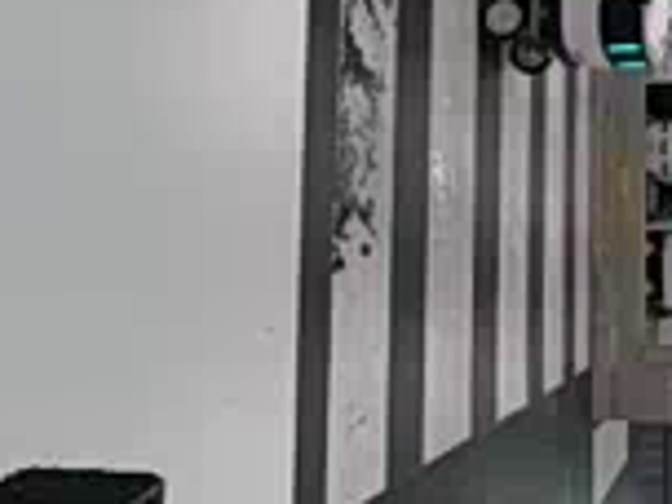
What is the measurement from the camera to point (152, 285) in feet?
1.443

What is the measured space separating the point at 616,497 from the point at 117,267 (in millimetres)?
7693

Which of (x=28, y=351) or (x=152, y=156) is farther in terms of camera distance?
(x=152, y=156)

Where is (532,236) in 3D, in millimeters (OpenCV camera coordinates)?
(942, -72, 4510)

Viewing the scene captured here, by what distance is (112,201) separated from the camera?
0.412 meters

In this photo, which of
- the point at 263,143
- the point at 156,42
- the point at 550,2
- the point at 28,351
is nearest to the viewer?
the point at 28,351

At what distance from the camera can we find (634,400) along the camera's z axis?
20.549ft

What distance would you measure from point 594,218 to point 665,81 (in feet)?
9.373

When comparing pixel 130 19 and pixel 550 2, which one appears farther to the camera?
pixel 550 2

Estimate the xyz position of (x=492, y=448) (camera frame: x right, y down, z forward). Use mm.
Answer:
(647, 800, 3923)

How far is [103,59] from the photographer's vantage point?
40.5 centimetres

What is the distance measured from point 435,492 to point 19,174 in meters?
3.019

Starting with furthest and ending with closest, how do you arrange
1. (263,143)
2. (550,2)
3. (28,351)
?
(550,2)
(263,143)
(28,351)

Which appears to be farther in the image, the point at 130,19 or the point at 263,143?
the point at 263,143

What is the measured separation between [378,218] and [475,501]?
149.7cm

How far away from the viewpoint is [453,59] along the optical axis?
3.330 metres

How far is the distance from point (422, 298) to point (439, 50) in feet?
2.735

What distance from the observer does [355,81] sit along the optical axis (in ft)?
8.399

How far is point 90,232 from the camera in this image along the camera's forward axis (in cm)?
40.2

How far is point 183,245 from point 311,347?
1903mm

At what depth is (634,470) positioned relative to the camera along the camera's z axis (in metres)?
8.571

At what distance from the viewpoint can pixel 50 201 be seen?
380 millimetres

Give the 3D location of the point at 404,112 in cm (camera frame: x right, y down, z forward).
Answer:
(21.2, -42.1, 289.6)
